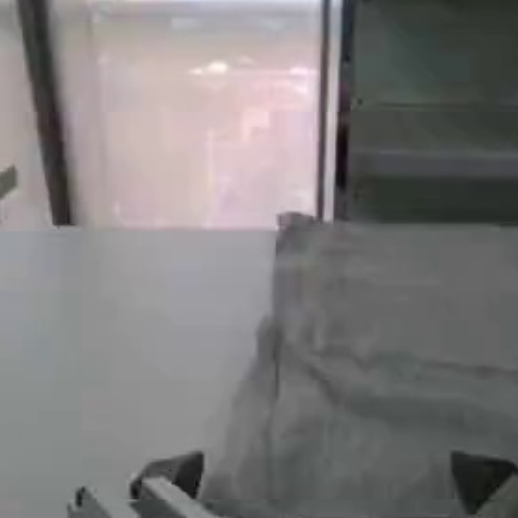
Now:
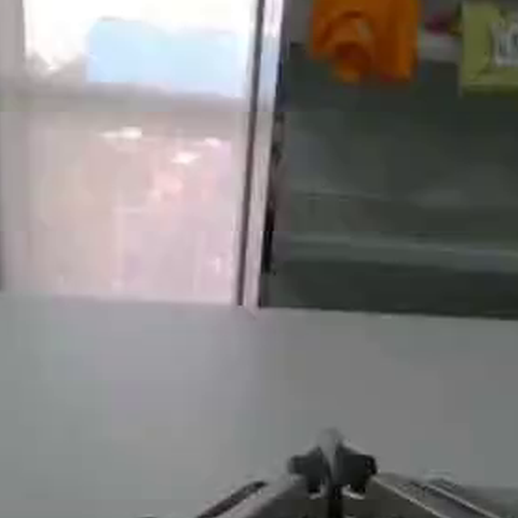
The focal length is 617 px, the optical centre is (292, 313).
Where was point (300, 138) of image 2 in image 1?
[376, 38]
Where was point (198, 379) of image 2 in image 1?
[226, 320]
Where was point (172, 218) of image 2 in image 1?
[246, 145]
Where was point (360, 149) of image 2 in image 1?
[450, 49]
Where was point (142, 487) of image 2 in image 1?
[124, 473]
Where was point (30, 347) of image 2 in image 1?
[32, 287]
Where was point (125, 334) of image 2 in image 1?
[148, 267]
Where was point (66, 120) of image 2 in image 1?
[129, 45]
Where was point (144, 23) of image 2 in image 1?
out of view
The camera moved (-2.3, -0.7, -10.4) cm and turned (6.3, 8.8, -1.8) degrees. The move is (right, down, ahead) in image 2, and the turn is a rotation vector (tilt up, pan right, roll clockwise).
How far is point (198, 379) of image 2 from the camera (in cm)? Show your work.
Match in image 1: (226, 320)
Lens distortion: small
With the camera's turn undone = (226, 320) rotated by (-6.3, -8.8, 1.8) degrees = (126, 386)
Disparity in x = 126 − 198 = -72 px
Pixels from centre = 126 − 292 = -166 px
Depth = (focal length × move right − pixels from centre × move ahead) / disparity = (617 × (-2.3) − (-166) × (-10.4)) / (-72) = (-1419.1 − 1726.4) / (-72) = -3145.5 / (-72) = 43.7 cm
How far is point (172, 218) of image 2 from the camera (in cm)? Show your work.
Match in image 1: (246, 145)
Lens distortion: small
With the camera's turn undone = (246, 145) rotated by (-6.3, -8.8, 1.8) degrees = (155, 210)
Disparity in x = 155 − 172 = -17 px
Pixels from centre = 155 − 292 = -137 px
Depth = (focal length × move right − pixels from centre × move ahead) / disparity = (617 × (-2.3) − (-137) × (-10.4)) / (-17) = (-1419.1 − 1424.8) / (-17) = -2843.9 / (-17) = 167.3 cm
